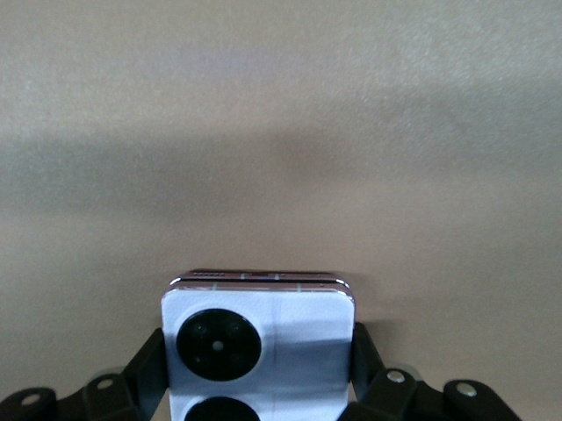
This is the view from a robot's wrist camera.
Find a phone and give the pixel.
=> 260,338
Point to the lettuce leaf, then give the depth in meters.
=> I can't spot any lettuce leaf.
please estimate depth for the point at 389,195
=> I'd say 0.13 metres.
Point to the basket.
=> No basket in view, so I can't say.
